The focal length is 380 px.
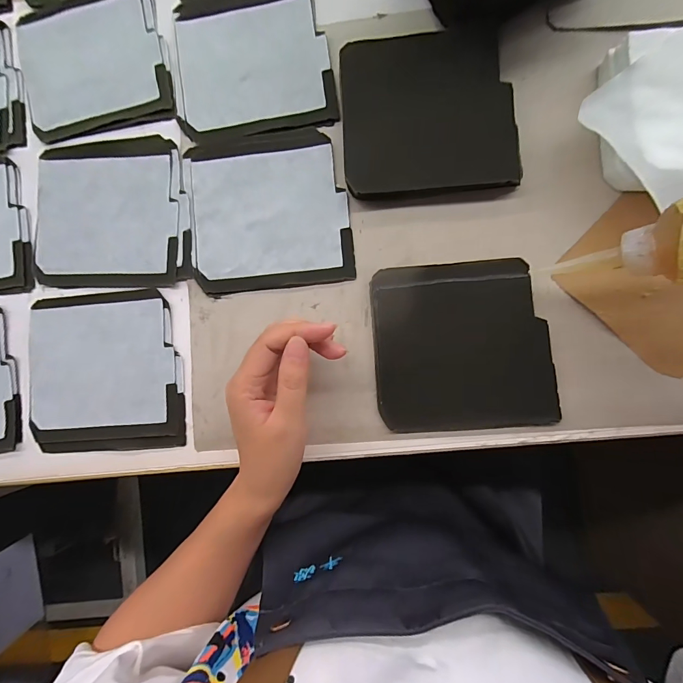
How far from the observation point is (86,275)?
336 millimetres

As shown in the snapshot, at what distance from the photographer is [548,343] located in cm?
30.0

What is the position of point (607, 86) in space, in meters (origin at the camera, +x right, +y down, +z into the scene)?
(0.193, -0.185, 0.277)

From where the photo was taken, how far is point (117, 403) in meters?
0.327

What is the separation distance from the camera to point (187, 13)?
0.344 m

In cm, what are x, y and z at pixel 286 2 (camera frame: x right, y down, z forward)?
(-4.9, -30.0, 33.3)

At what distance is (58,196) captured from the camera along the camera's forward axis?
0.343m

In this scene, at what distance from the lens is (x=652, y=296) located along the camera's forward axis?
29.8cm

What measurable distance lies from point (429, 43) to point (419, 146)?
8.6cm

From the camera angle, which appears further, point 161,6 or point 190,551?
point 161,6

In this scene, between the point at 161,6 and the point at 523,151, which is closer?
the point at 523,151

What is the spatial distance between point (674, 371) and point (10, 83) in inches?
25.02

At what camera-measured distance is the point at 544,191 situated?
313 millimetres

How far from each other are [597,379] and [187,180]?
382 millimetres

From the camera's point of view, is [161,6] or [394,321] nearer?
[394,321]

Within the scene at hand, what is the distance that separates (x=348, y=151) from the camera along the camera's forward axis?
31.1 centimetres

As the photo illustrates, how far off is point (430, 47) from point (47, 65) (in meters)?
0.355

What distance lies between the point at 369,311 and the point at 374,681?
0.239 meters

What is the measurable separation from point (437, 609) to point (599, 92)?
0.371m

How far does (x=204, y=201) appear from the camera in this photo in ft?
1.088

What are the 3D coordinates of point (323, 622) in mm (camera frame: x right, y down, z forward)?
(-11, 171, 231)
